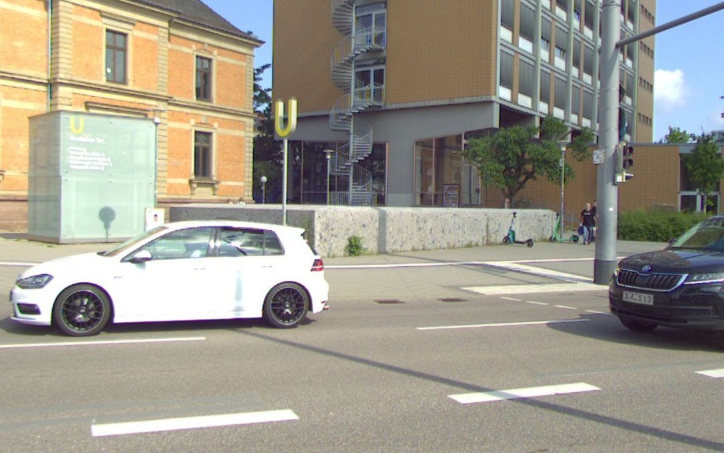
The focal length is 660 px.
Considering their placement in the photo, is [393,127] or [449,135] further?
[449,135]

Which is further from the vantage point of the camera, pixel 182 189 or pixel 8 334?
pixel 182 189

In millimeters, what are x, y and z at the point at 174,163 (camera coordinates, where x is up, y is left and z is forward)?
(3284, 10109, 35175)

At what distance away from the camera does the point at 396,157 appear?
43.5m

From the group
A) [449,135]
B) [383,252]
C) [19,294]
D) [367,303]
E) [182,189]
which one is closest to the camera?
[19,294]

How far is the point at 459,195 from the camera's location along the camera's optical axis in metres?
37.8

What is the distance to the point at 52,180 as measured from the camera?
20.5 metres

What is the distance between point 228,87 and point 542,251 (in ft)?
74.9

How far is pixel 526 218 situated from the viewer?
2703 cm

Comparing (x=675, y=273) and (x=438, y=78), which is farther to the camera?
(x=438, y=78)

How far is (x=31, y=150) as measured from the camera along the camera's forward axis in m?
21.8

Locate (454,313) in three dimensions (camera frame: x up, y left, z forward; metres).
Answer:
(-1.32, -1.47, 10.60)

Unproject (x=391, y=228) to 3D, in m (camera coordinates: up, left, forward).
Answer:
(-0.05, -0.91, 21.04)

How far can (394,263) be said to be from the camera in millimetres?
17529

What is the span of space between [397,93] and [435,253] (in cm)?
2433

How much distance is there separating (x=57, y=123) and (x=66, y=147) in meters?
0.77

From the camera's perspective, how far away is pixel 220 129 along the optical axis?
124 ft

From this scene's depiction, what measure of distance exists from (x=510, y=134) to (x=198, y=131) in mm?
17533

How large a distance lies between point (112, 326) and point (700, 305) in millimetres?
7207

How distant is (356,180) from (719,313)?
36911 mm

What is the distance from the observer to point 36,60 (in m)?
28.8

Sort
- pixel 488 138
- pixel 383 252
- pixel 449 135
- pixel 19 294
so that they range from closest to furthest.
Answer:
pixel 19 294 < pixel 383 252 < pixel 488 138 < pixel 449 135

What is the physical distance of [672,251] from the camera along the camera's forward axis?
8.69 meters
